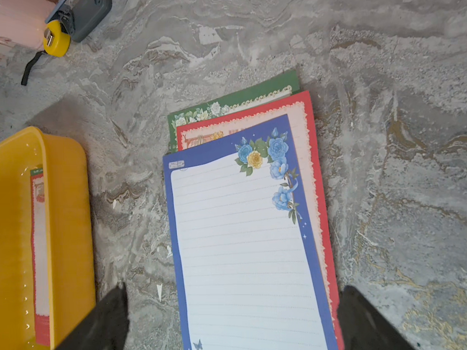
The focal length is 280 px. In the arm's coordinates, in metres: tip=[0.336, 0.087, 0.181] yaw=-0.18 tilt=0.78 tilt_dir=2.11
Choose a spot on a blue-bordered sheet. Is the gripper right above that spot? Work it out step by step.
Blue-bordered sheet: pixel (248, 254)
Going straight down, the gripper lands at: (346, 226)
Error right in the picture ≈ -0.093 m
Error up in the picture ≈ -0.034 m
Picture right, in the arm's axes = (cos(yaw), sin(yaw)) = (cos(-0.18), sin(-0.18)) = (0.984, -0.179)
Picture up, in the arm's axes = (-sin(yaw), cos(yaw)) = (0.179, 0.984)
Move = error right × picture right + error up × picture up = -0.093 × (0.984, -0.179) + (-0.034) × (0.179, 0.984) = (-0.098, -0.017) m
Target = tip + move = (0.336, 0.087) + (-0.098, -0.017) = (0.238, 0.070) m
Distance to move = √((-0.098)² + (-0.017)²) = 0.099 m
Lined up (within 0.02 m)? 0.099 ≥ 0.02, so no
